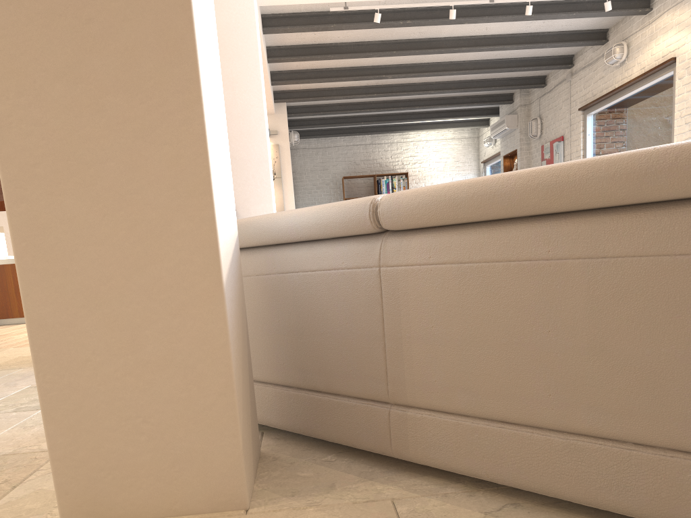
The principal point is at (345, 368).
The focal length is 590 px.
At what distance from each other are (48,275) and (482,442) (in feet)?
3.44

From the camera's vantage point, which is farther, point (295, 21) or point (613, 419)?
point (295, 21)

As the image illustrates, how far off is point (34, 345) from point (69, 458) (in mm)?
274

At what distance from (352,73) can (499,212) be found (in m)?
7.48

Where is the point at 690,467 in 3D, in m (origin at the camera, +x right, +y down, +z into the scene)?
(0.62, 0.18, 1.05)

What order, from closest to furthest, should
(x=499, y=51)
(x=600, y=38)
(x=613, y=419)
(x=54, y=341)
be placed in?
(x=613, y=419) < (x=54, y=341) < (x=600, y=38) < (x=499, y=51)

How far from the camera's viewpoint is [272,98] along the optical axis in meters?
7.87

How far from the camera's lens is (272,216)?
176cm

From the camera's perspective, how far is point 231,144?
4789 mm

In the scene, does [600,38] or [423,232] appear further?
[600,38]

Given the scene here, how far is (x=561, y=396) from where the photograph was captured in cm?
120

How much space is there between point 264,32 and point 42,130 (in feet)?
18.3

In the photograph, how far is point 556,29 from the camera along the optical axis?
692 cm

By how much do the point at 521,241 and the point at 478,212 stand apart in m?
0.12

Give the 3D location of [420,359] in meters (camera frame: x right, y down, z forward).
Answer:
(0.19, -0.02, 1.45)

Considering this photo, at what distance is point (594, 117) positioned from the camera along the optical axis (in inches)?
304

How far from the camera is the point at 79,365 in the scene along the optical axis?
1341 millimetres

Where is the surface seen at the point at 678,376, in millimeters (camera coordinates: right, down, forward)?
(588, 13, 1039)

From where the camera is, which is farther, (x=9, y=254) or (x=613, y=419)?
(x=9, y=254)

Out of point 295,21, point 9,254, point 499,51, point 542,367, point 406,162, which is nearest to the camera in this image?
point 542,367

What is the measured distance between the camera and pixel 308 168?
39.5 feet

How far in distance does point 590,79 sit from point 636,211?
780 centimetres

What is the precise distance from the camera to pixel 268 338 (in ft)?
6.20
